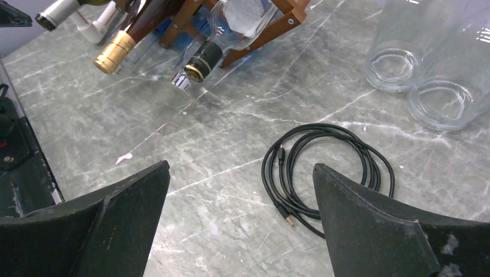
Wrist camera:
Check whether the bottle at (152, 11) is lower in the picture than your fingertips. No.
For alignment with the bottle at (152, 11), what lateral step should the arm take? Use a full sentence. Laterally, the bottle at (152, 11) lies away from the gripper tips by 0.145 m to the left.
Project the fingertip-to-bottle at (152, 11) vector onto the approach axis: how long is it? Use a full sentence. In the pointing direction, the distance still to close between the jaws and the bottle at (152, 11) is 0.311 m.
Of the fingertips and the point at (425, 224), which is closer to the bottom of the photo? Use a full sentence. The point at (425, 224) is nearer the bottom of the photo than the fingertips.
